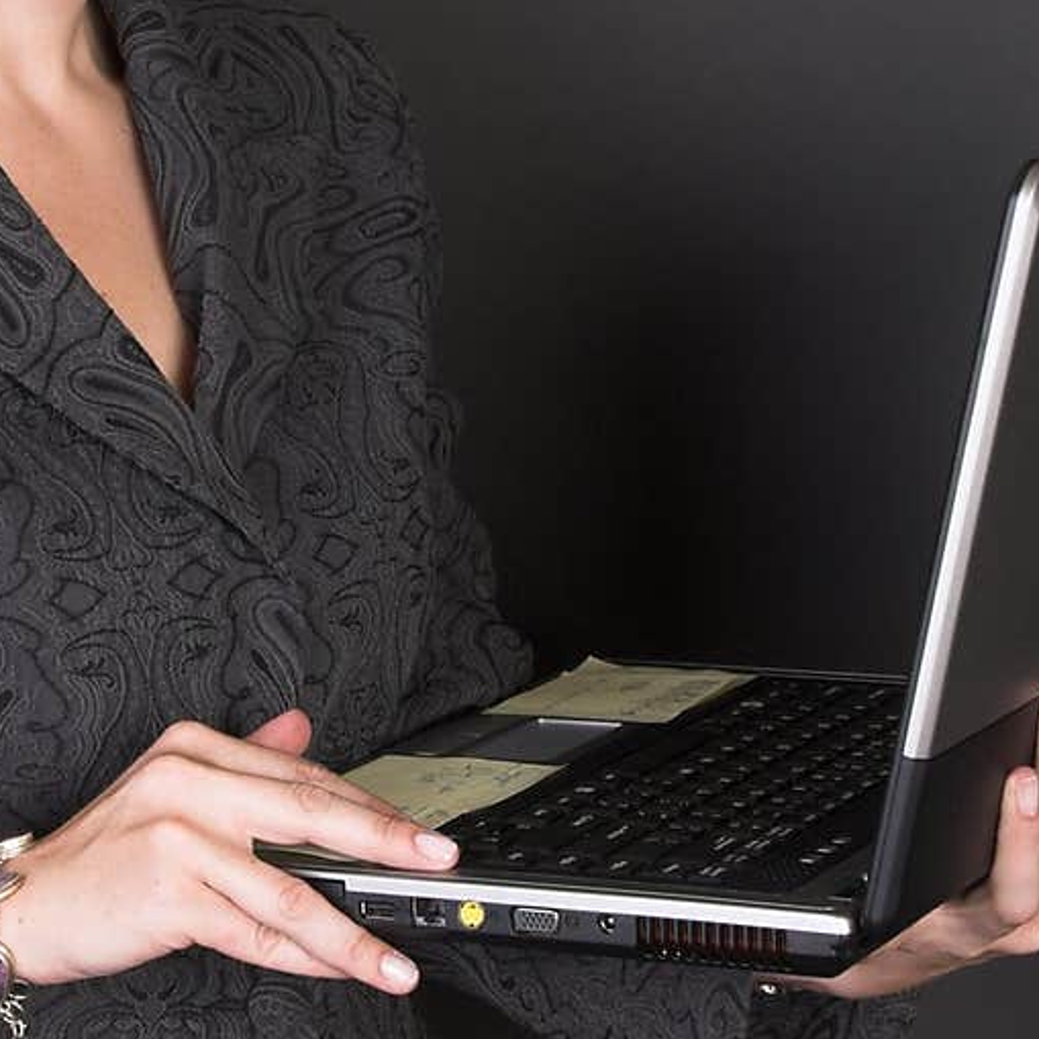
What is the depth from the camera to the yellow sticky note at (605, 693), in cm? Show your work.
Edges: (491, 708), (751, 675)
Physical span across the line of sight: about 15.3 cm
Span in the image = sqrt((751 - 491)^2 + (708 - 675)^2) = 262 px
Focal length: about 3170 px
Depth = focal length * physical span / span in the image = 3170 * 15.3 / 262 = 185.1 cm
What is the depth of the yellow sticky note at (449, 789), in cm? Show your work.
Edges: (348, 773), (542, 780)
Physical span across the line of sight: about 10.2 cm
Span in the image = sqrt((542 - 348)^2 + (780 - 773)^2) = 194 px
Depth = focal length * physical span / span in the image = 3170 * 10.2 / 194 = 166.7 cm
